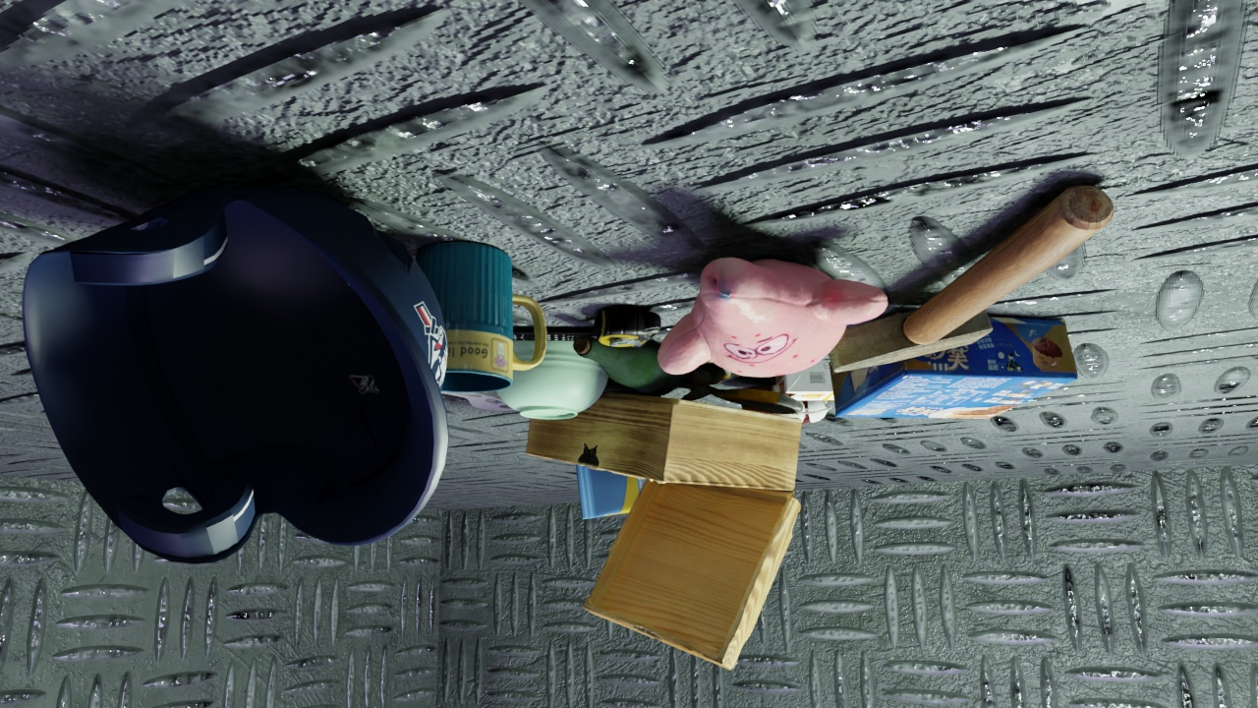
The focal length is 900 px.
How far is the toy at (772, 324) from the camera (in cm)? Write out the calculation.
Edges: (658, 361), (887, 300)
Physical span ≈ 19.2 cm
Span in pixels = √((887 − 658)² + (361 − 300)²) = 237 px
Distance = focal length × physical span / span in pixels = 900 × 19.2 / 237 = 72.9 cm
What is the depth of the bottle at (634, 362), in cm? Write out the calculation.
Edges: (573, 342), (680, 380)
Physical span ≈ 12.3 cm
Span in pixels = √((680 − 573)² + (380 − 342)²) = 114 px
Distance = focal length × physical span / span in pixels = 900 × 12.3 / 114 = 97.1 cm
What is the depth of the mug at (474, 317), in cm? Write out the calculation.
Edges: (471, 241), (500, 390)
Physical span ≈ 12.3 cm
Span in pixels = √((500 − 471)² + (390 − 241)²) = 152 px
Distance = focal length × physical span / span in pixels = 900 × 12.3 / 152 = 72.8 cm
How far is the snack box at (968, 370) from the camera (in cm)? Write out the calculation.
Edges: (835, 416), (1067, 333)
Physical span ≈ 26.7 cm
Span in pixels = √((1067 − 835)² + (416 − 333)²) = 246 px
Distance = focal length × physical span / span in pixels = 900 × 26.7 / 246 = 97.7 cm
